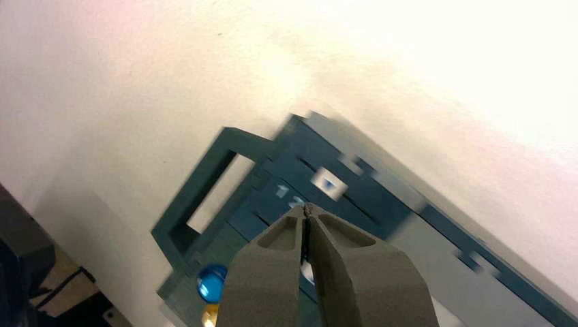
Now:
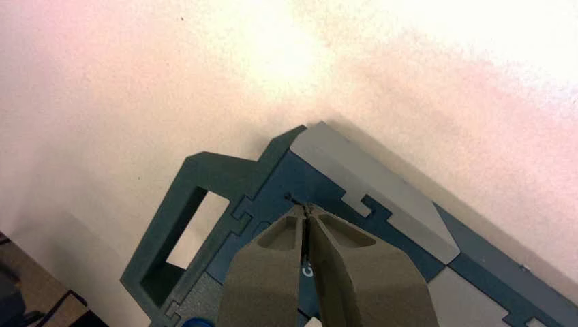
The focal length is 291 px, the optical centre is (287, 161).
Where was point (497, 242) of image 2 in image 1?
[463, 224]
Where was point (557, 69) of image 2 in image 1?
[502, 89]
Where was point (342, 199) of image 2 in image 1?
[342, 161]
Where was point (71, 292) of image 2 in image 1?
[81, 270]
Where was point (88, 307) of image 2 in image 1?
[96, 284]
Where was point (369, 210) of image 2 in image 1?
[362, 171]
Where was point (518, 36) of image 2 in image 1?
[474, 63]
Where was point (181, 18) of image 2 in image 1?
[219, 34]
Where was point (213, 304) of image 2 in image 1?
[230, 252]
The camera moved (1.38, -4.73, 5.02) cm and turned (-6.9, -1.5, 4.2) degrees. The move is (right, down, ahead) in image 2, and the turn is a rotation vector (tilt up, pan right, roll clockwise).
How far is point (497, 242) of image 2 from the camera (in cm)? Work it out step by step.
In image 1: (463, 224)
Lens distortion: small
Corrected for the turn = (463, 224) rotated by (6.9, 1.5, -4.2) degrees = (474, 176)
Parallax in y = 176 - 242 = -66 px
Pixels from centre = 176 - 161 = 15 px
Depth = (focal length * move down - pixels from centre * move ahead) / parallax = (291 * (-4.73) - 15 * 5.02) / (-66) = (-1376.43 - 75.3) / (-66) = -1451.73 / (-66) = 22.0 cm
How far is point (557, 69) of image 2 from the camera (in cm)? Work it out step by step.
In image 1: (502, 89)
Lens distortion: small
Corrected for the turn = (502, 89) rotated by (6.9, 1.5, -4.2) degrees = (516, 31)
Parallax in x = 516 - 557 = -41 px
Pixels from centre = 516 - 287 = 229 px
Depth = (focal length * move right - pixels from centre * move ahead) / parallax = (291 * 1.38 - 229 * 5.02) / (-41) = (401.58 - 1149.58) / (-41) = -748 / (-41) = 18.2 cm
